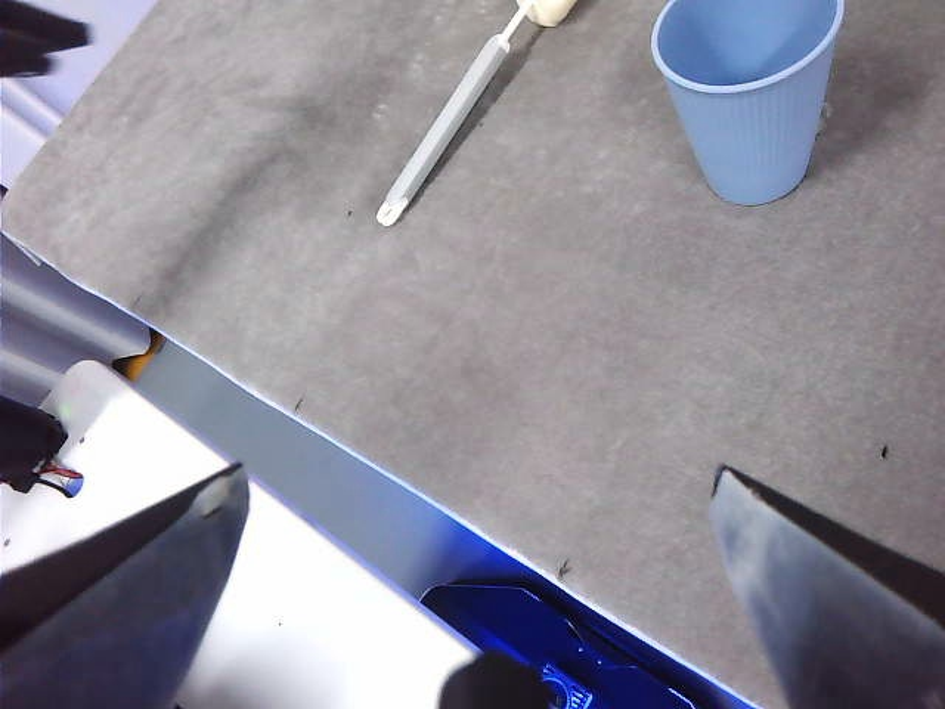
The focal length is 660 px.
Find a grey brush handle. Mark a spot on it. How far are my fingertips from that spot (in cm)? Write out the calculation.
Where the fingertips would meet: pixel (483, 480), depth ~ 13.4 cm
Grey brush handle: pixel (477, 77), depth ~ 49.2 cm
Forward = object depth - fingertip depth = 49.2 - 13.4 = 35.8 cm
Right of the fingertips ~ -0.5 cm
Down from the fingertips ~ -22.9 cm
Distance = sqrt(forward**2 + right**2 + down**2) = sqrt(35.8**2 + (-0.5)**2 + (-22.9)**2) = 42.5 cm
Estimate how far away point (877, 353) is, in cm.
32.7
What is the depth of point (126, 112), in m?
0.71
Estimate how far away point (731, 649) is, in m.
0.30
